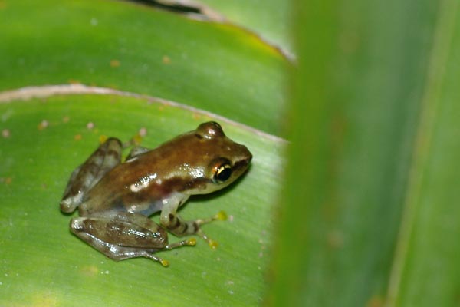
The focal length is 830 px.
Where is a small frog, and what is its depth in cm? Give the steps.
Pixel: (149, 190)
Edges: (70, 227), (246, 149)
Span in pixels = √((246 − 70)² + (227 − 149)²) = 193 px
Real span ≈ 2.2 cm
Depth = focal length × real span / span in pixels = 830 × 2.2 / 193 = 9.5 cm
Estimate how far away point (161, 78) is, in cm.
9.5
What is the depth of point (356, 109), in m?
0.053
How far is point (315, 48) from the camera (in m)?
0.052
